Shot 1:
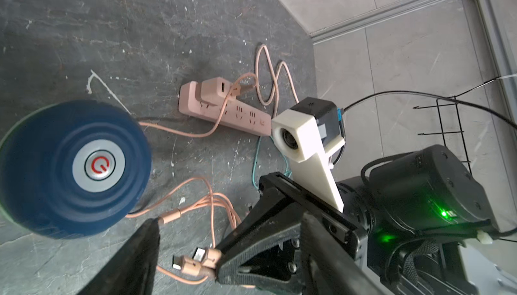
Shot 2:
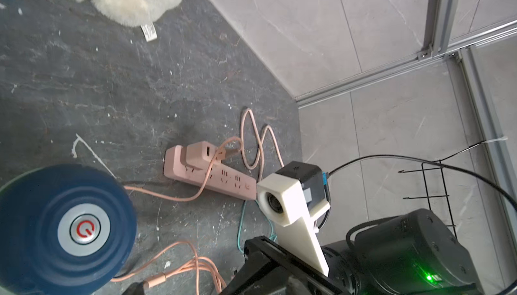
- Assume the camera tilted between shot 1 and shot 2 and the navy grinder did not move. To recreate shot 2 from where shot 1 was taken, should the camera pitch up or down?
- up
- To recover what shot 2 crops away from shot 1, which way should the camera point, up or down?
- down
